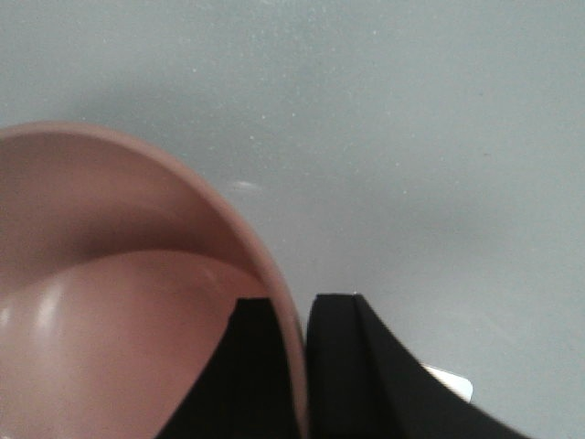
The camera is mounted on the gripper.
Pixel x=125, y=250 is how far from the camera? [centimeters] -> 15.0
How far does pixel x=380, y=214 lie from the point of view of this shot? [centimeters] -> 18.0
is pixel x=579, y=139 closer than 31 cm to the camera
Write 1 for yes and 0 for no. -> 1
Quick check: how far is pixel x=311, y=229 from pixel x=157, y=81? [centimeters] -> 9.1
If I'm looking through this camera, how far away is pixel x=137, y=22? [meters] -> 0.197
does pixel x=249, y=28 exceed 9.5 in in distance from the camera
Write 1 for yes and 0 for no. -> 0
